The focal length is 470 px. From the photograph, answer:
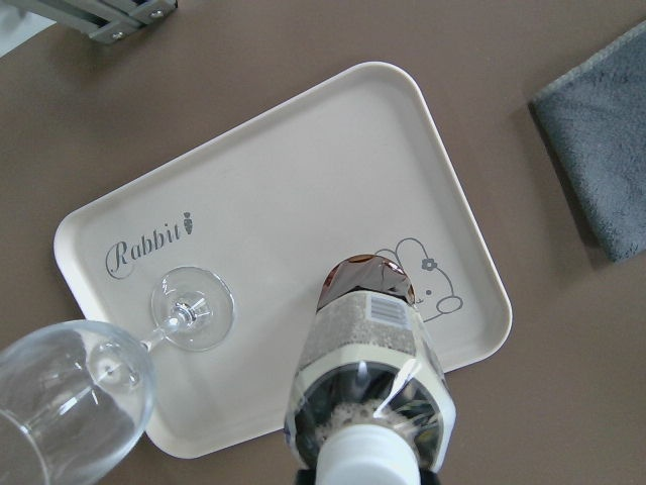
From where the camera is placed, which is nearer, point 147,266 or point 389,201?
point 389,201

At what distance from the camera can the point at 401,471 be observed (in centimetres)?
13.3

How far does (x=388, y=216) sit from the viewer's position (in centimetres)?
33.2

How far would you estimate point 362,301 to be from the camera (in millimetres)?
200

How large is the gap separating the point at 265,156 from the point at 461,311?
18.0 centimetres

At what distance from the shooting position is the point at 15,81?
14.17 inches

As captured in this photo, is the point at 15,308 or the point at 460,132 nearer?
the point at 460,132

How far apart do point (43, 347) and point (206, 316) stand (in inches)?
6.92

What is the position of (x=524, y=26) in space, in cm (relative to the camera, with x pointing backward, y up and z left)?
(-29.6, 13.6, -12.7)

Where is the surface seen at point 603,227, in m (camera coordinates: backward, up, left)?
(-0.294, 0.008, -0.176)

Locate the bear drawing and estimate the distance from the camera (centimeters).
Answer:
[420,278], 33.6 centimeters

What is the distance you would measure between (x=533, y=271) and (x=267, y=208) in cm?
19.3

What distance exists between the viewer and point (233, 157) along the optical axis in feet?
1.124

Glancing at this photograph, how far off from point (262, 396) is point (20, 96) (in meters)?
0.302

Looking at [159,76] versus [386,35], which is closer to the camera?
[386,35]

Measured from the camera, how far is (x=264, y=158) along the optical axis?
1.111ft

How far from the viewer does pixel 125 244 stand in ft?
1.213

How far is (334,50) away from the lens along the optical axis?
0.317m
